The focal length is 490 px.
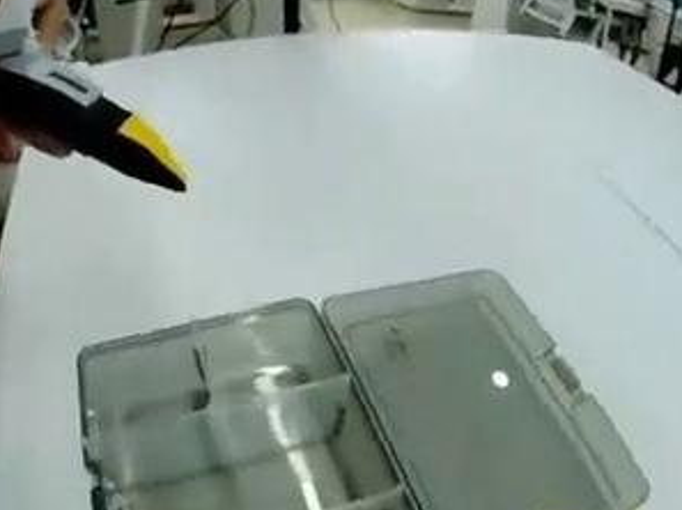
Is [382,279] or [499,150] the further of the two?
[499,150]

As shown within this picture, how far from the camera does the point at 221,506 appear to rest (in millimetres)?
192

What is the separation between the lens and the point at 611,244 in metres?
0.375

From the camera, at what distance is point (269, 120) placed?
486mm

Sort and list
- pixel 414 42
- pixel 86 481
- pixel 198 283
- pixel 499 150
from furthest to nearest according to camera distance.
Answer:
pixel 414 42
pixel 499 150
pixel 198 283
pixel 86 481

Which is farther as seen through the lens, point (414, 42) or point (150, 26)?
point (150, 26)

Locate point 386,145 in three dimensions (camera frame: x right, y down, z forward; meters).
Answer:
(0.046, -0.104, 0.459)

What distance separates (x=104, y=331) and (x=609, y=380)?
313mm

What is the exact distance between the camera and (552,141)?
20.30 inches

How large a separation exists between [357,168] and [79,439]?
0.307 metres

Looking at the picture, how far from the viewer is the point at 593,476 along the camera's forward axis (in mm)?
190

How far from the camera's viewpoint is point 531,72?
72.5cm

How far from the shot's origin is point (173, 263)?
1.025ft

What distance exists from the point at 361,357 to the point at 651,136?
624 mm

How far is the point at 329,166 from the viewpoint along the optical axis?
1.379 feet

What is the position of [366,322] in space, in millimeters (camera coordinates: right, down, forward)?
(13, 34, 247)

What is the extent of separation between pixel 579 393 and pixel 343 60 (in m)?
0.568

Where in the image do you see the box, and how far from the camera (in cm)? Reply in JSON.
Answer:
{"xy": [184, 366], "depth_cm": 22.5}
